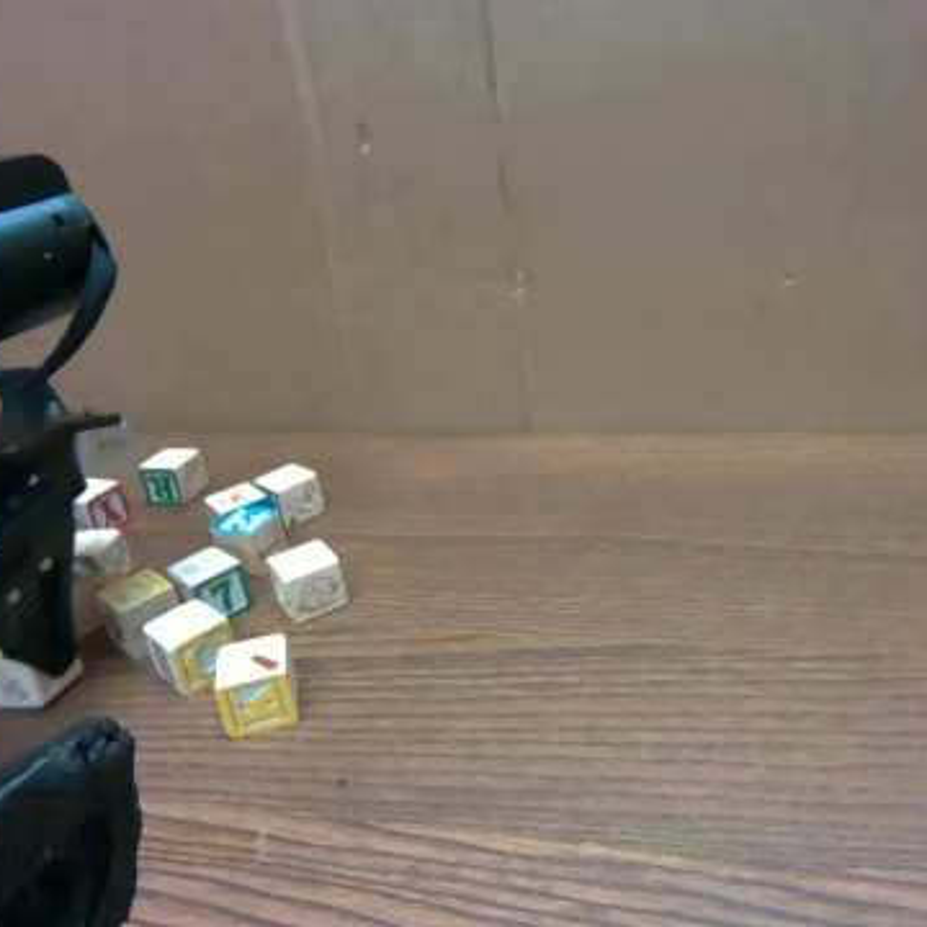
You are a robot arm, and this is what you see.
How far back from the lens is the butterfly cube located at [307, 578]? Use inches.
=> 17 in
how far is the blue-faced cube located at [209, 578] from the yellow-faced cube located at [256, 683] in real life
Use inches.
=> 4 in
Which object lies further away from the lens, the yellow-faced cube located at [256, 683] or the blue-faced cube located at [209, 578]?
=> the blue-faced cube
